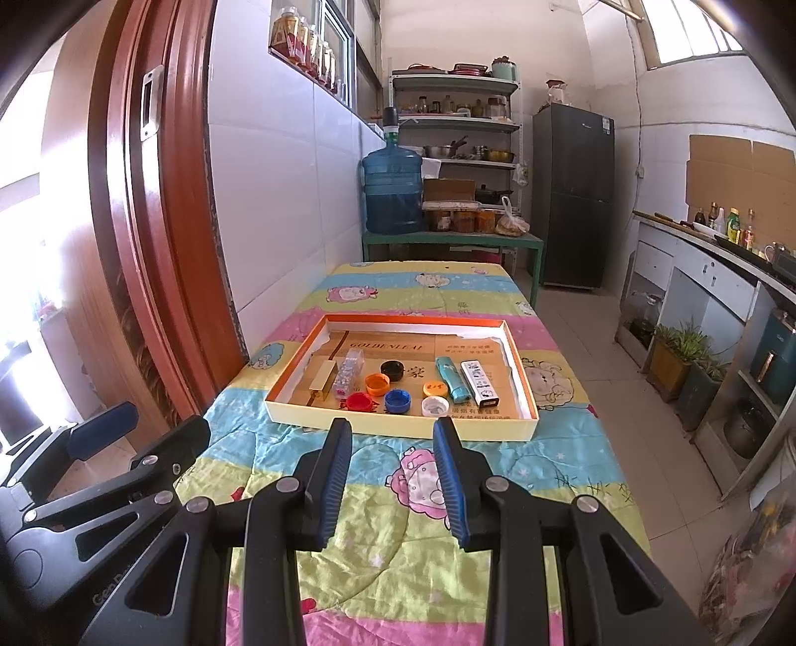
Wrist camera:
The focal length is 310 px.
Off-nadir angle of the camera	63°
